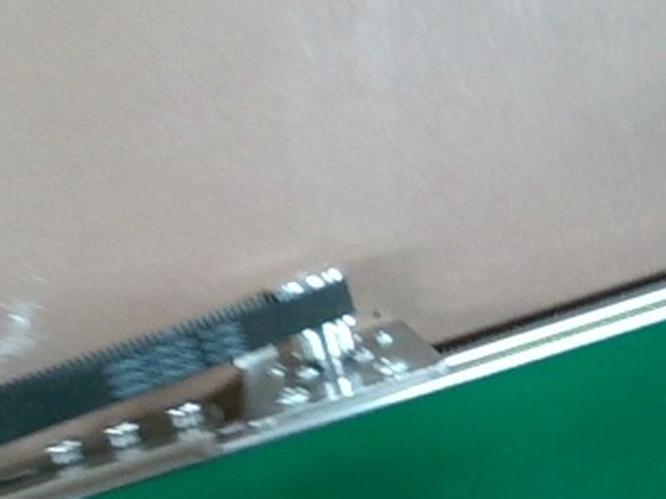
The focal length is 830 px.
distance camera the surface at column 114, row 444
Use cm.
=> Approx. 18.9 cm
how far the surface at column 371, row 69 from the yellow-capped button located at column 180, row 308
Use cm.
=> Yellow-capped button not found
